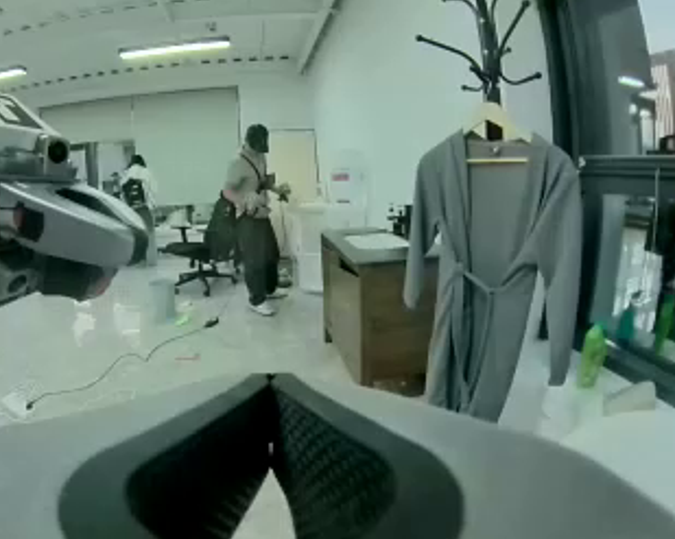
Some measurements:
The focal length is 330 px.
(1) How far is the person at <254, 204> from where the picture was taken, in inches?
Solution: 94.2 in
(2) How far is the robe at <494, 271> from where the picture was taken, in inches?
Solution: 34.2 in
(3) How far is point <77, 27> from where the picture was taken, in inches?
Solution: 80.4 in
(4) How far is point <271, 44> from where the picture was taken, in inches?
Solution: 141.5 in
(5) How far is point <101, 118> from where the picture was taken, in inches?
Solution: 142.8 in
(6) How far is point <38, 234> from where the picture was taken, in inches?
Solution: 5.8 in
